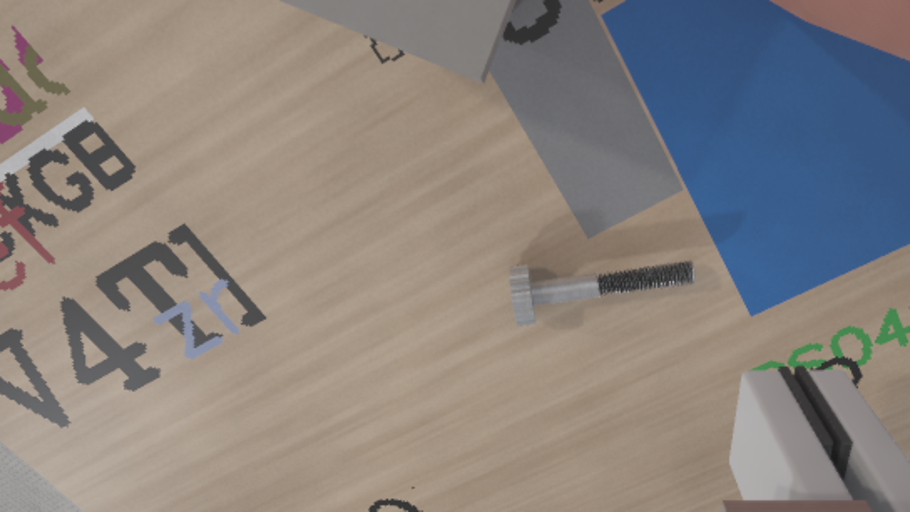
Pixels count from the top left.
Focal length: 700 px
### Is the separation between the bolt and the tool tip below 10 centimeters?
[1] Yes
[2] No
[1]

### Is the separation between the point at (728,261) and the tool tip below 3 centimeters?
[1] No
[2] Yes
[1]

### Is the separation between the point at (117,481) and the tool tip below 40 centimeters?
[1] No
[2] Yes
[2]

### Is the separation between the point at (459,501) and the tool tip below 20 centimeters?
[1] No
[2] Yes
[2]

